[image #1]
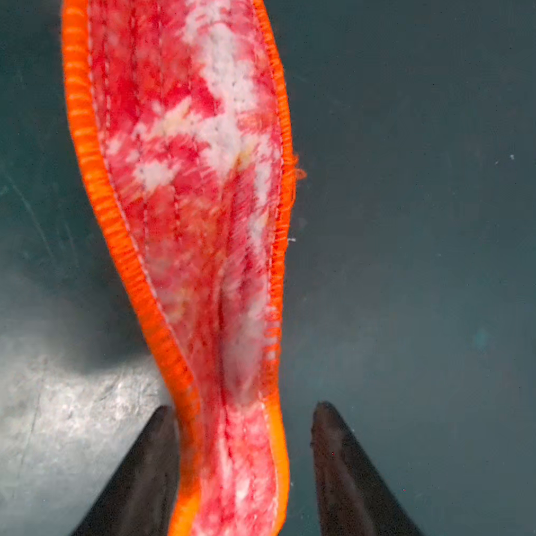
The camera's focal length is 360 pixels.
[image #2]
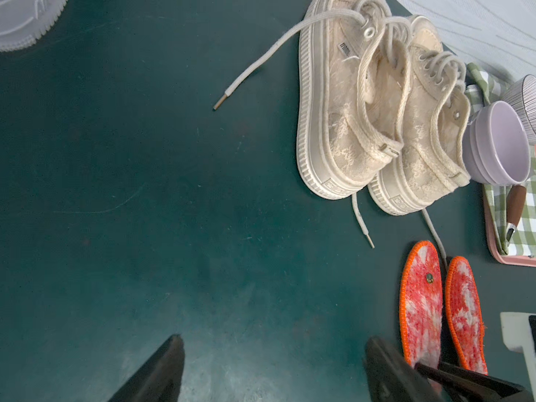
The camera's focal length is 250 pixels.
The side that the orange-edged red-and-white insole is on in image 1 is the left.
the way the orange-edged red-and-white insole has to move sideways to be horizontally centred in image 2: left.
